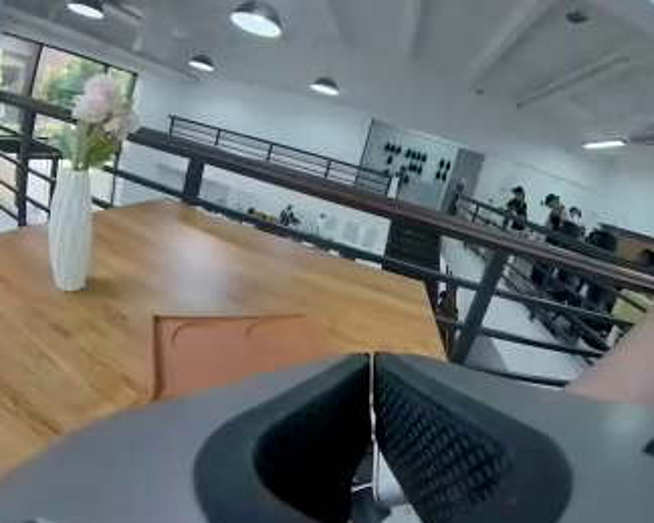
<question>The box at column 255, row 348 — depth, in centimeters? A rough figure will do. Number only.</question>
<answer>43</answer>
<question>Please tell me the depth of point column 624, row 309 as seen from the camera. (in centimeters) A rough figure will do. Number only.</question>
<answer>203</answer>
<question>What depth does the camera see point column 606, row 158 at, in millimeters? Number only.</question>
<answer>4618</answer>
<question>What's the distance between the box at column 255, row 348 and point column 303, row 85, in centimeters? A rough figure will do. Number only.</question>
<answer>617</answer>
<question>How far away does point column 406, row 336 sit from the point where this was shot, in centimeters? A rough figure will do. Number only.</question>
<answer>70</answer>
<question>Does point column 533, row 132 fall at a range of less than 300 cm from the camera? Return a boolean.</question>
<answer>False</answer>
